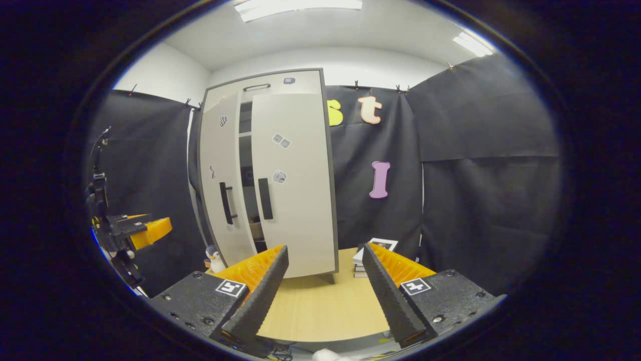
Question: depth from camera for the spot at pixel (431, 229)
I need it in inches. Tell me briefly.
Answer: Roughly 40.6 inches.

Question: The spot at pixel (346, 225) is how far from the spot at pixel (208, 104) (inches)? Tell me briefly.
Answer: Just about 48.5 inches.

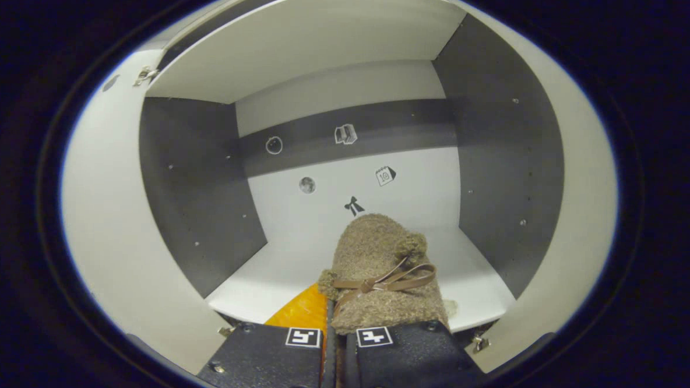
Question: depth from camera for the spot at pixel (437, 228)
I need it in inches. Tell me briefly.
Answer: Roughly 16.1 inches.

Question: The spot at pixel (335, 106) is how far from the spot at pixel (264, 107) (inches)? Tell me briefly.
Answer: Just about 7.0 inches.

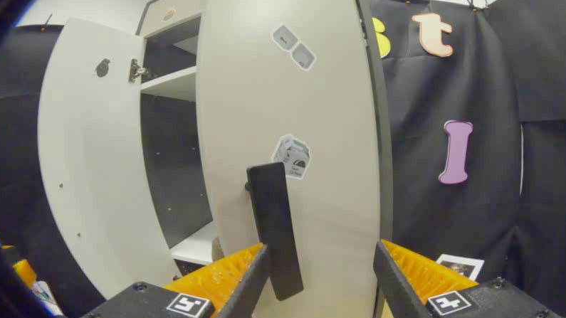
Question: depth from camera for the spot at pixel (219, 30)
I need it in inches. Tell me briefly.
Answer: Roughly 9.1 inches.

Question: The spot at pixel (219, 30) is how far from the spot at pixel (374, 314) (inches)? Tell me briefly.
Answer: Just about 25.3 inches.

